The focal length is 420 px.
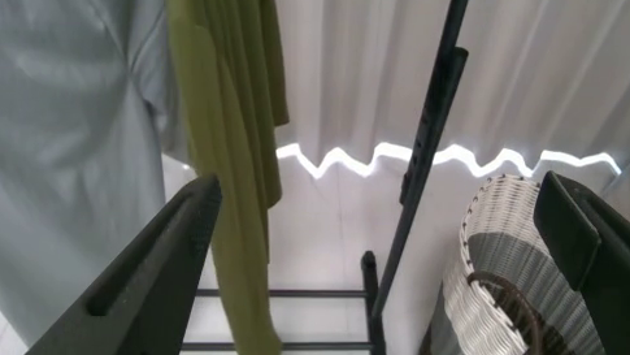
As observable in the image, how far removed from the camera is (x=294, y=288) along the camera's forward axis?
1093 mm

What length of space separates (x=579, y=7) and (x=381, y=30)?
539 millimetres

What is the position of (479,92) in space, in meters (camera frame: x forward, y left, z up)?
(1.270, -0.513, 0.263)

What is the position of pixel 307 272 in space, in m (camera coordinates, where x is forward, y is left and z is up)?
(1.128, 0.021, -0.257)

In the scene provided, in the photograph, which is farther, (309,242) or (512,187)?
(309,242)

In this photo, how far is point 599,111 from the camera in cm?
131.4

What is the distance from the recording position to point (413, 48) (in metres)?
1.19

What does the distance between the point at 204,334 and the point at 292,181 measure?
0.55 meters

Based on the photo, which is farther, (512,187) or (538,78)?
(538,78)

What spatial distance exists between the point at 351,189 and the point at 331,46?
1.475 ft

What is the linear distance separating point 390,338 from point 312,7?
0.87 m

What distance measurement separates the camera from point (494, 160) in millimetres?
1461

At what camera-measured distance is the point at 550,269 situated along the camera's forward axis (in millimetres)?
817

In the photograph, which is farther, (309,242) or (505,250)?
(309,242)

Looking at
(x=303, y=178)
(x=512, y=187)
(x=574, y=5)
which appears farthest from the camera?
(x=303, y=178)

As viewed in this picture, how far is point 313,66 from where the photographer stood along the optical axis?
1.22 metres

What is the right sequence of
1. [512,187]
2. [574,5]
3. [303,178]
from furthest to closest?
[303,178], [574,5], [512,187]

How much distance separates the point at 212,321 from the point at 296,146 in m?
0.63

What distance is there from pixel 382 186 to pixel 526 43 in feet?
1.98

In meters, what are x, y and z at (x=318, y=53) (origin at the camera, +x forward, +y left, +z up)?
(1.188, -0.012, 0.346)

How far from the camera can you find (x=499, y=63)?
1198 mm

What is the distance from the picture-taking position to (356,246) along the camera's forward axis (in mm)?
1202

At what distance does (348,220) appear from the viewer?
4.159 ft
